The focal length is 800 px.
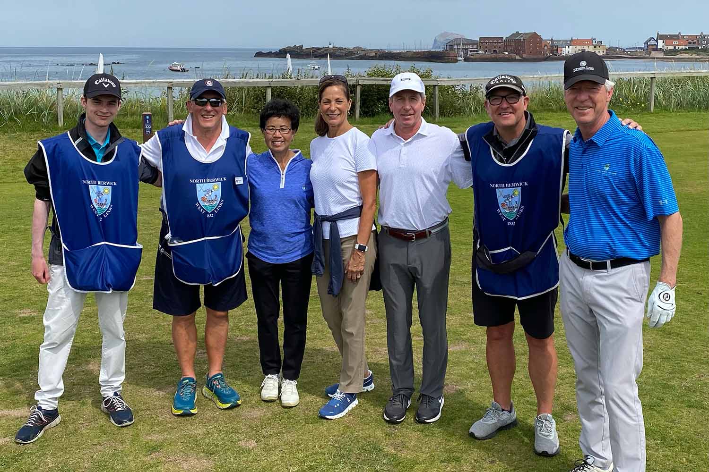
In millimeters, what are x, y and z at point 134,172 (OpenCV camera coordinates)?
(-1243, -358, 4488)

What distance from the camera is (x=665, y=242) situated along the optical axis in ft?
11.2

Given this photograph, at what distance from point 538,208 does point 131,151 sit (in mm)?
2263

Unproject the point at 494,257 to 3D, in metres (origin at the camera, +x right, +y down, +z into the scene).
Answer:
(0.73, 0.11, 4.17)

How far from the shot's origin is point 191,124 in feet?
15.2

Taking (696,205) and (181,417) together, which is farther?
(696,205)

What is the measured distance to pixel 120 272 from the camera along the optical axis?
14.6ft

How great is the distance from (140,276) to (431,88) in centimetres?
1232

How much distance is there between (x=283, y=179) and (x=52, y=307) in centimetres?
149

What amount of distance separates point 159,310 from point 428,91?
48.8 ft

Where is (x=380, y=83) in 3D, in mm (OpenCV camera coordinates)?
(562, -3337, 17375)

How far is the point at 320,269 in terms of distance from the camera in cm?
467

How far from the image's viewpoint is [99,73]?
4766 millimetres

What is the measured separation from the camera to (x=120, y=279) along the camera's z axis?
4469mm

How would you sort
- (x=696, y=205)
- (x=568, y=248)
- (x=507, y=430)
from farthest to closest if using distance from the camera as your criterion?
1. (x=696, y=205)
2. (x=507, y=430)
3. (x=568, y=248)

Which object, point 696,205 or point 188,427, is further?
point 696,205

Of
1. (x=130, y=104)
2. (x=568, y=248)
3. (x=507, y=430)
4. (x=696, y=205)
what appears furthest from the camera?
(x=130, y=104)

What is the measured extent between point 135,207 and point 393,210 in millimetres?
1465

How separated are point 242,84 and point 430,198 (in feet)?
40.1

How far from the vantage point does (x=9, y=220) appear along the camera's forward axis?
388 inches

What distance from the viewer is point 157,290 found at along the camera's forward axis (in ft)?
15.9

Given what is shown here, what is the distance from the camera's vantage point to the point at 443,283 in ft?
15.1

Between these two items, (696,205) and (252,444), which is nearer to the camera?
(252,444)
